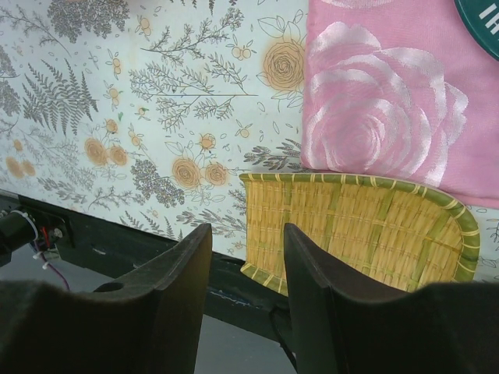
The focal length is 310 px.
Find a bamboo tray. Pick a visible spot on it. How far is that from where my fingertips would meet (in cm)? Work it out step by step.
Where the fingertips would meet: pixel (246, 229), depth ≈ 14.9 cm
Bamboo tray: pixel (359, 234), depth ≈ 30.5 cm
Forward = object depth - fingertip depth = 30.5 - 14.9 = 15.6 cm
Right of the fingertips ≈ 11.0 cm
Down from the fingertips ≈ 2.5 cm
Total distance = √(forward² + right² + down²) = √(15.6² + 11.0² + 2.5²) = 19.3 cm
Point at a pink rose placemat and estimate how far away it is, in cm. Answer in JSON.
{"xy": [390, 108], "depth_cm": 24.2}
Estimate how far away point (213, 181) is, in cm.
35.9
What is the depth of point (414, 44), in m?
0.219
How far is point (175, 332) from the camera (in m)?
0.079
